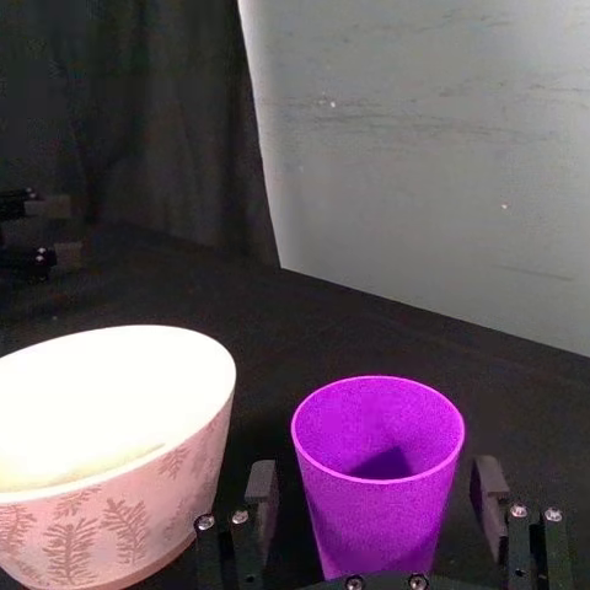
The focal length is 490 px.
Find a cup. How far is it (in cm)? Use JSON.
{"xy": [379, 441], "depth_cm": 21.7}
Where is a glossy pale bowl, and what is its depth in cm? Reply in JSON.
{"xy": [89, 435], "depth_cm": 26.9}
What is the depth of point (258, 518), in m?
0.137
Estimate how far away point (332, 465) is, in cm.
21.5
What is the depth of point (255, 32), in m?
0.888
